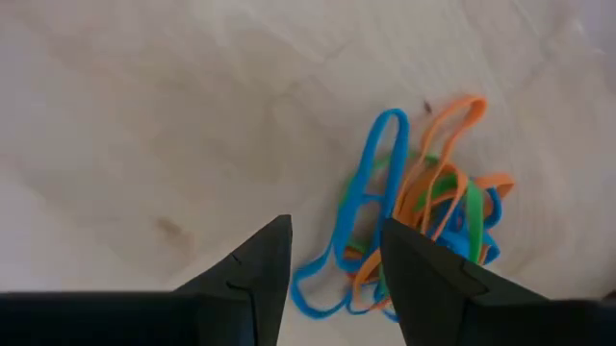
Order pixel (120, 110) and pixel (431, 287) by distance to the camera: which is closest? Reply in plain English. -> Of pixel (120, 110) and pixel (431, 287), the lower depth value goes to pixel (431, 287).
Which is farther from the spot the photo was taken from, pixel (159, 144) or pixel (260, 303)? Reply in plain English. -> Comparing pixel (159, 144) with pixel (260, 303), the object at greater depth is pixel (159, 144).
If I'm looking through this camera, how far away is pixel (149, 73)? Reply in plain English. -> Seen from the camera, pixel (149, 73) lies at a depth of 12.0 cm.
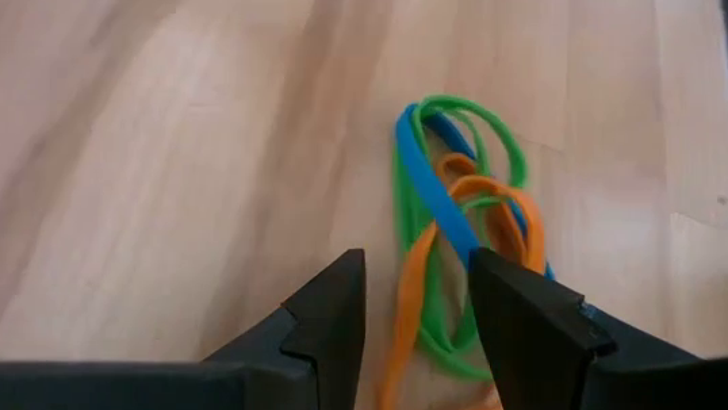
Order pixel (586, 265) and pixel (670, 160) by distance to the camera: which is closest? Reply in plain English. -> Of pixel (586, 265) and pixel (670, 160), the lower depth value goes to pixel (586, 265).
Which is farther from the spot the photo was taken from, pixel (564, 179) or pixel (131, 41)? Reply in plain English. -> Comparing pixel (564, 179) with pixel (131, 41), the object at greater depth is pixel (564, 179).
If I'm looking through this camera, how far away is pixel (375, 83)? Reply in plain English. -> Seen from the camera, pixel (375, 83) lies at a depth of 13.0 cm.
